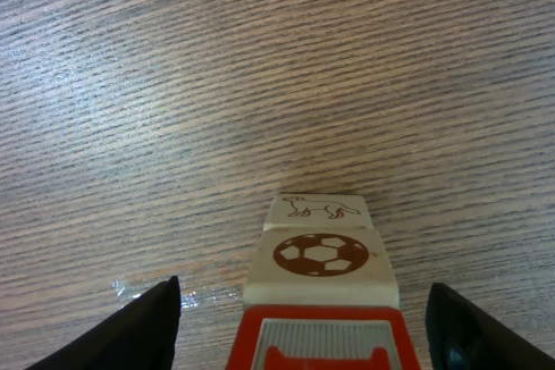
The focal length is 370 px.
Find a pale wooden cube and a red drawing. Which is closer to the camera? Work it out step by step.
Pale wooden cube: at (300, 210), depth ≈ 11.3 cm
Red drawing: at (312, 254), depth ≈ 8.4 cm
Compare the depths: 8.4 < 11.3
Answer: red drawing
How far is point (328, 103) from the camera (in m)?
0.121
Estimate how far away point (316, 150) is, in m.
0.126
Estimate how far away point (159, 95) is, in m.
0.124
